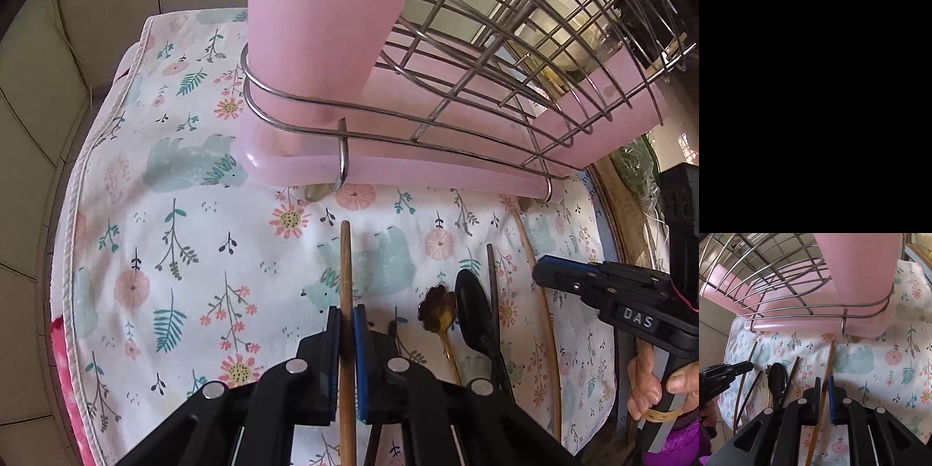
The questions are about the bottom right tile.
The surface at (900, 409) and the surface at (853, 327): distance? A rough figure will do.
12 centimeters
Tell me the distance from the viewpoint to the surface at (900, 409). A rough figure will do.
9 centimeters
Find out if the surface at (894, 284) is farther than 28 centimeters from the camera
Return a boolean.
false
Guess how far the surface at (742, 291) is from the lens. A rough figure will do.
14 centimeters
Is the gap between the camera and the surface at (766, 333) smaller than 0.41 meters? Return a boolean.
true
